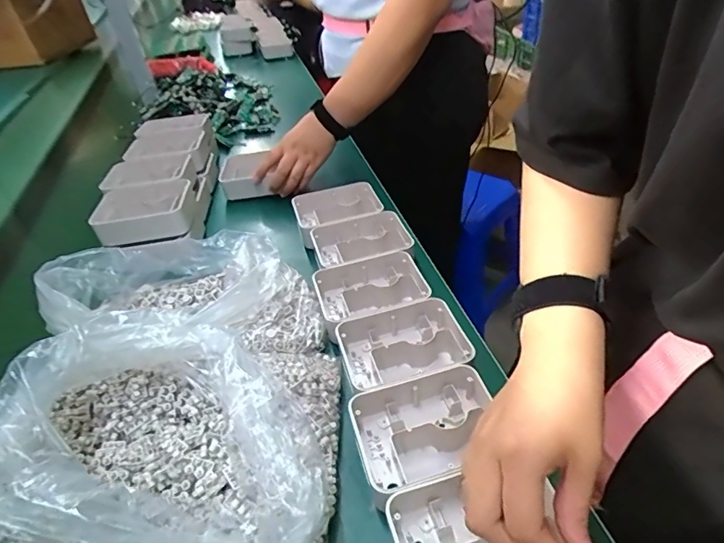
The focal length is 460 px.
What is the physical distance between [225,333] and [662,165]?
37.2 centimetres

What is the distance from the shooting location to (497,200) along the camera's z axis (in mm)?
1237

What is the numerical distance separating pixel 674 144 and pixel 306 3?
183.6 cm

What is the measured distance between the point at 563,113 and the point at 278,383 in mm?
320

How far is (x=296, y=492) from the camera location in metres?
0.329

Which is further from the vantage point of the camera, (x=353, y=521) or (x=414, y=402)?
(x=414, y=402)

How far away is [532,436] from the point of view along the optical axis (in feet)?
0.790

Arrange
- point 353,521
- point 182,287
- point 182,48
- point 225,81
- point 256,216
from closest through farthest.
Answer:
1. point 353,521
2. point 182,287
3. point 256,216
4. point 225,81
5. point 182,48

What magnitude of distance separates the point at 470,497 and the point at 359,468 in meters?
0.187

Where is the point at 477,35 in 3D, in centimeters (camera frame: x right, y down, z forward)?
(20.4, -41.5, 81.6)

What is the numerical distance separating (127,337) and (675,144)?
0.424m

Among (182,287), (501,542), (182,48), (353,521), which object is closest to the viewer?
(501,542)

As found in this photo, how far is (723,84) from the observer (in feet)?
0.557

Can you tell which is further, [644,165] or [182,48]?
[182,48]

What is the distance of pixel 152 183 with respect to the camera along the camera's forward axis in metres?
0.694

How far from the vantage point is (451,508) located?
14.80 inches

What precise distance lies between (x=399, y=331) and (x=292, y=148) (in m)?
0.383

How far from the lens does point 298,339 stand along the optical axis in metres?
0.506

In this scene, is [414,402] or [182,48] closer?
[414,402]

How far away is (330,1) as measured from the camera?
2.502 feet

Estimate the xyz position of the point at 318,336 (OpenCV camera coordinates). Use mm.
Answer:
(-49, 73, 518)

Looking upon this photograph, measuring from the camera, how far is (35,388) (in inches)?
13.69

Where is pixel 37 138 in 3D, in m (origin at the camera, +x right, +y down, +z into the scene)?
(-0.778, -0.319, 1.115)
